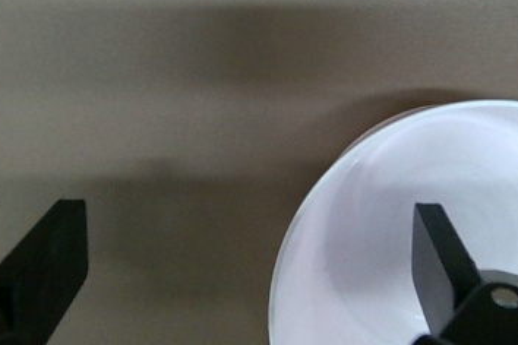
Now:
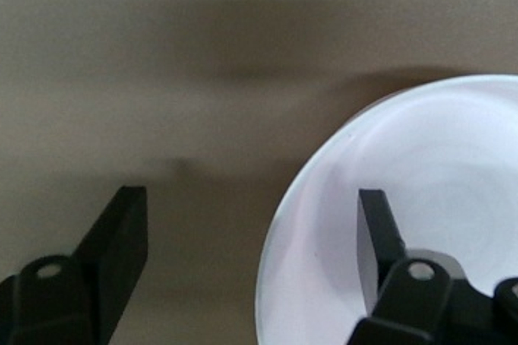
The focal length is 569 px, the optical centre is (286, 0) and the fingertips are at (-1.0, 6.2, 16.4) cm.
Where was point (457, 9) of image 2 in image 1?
[458, 32]
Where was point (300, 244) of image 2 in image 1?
[310, 255]
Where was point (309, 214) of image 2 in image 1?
[318, 227]
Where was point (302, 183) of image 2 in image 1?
[313, 198]
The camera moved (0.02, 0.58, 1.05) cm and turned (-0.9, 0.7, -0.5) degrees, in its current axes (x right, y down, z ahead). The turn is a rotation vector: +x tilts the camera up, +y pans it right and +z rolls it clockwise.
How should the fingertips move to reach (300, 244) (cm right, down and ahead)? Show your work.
In image 1: (310, 255)
Lens distortion: small
Corrected for the turn = (310, 255) rotated by (0.9, -0.7, 0.5) degrees = (301, 244)
Parallax in x = 301 − 300 = 1 px, too small to triangulate
Depth by eye ≈ 18.0 cm
Right of the camera = (x − centre x) × depth ÷ focal length = (300 − 286) × 18.0 ÷ 569 = 0.4 cm
Down from the camera = (y − centre y) × depth ÷ focal length = (244 − 0) × 18.0 ÷ 569 = 7.7 cm
From the fingertips = (right, down, depth) − fingertips = (0.4, 7.7, 18.0) − (-1.0, 6.2, 16.4) = (1.4, 1.5, 1.6) cm
If I closed now, would that point be between the fingertips? maybe
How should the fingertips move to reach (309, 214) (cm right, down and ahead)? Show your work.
In image 1: (318, 227)
Lens distortion: small
Corrected for the turn = (318, 227) rotated by (0.9, -0.7, 0.5) degrees = (309, 217)
Parallax in y = 217 − 214 = 3 px, too small to triangulate
Depth by eye ≈ 18.3 cm
Right of the camera = (x − centre x) × depth ÷ focal length = (309 − 286) × 18.3 ÷ 569 = 0.7 cm
Down from the camera = (y − centre y) × depth ÷ focal length = (214 − 0) × 18.3 ÷ 569 = 6.9 cm
From the fingertips = (right, down, depth) − fingertips = (0.7, 6.9, 18.3) − (-1.0, 6.2, 16.4) = (1.7, 0.7, 1.9) cm
If I closed now, would that point be between the fingertips? no
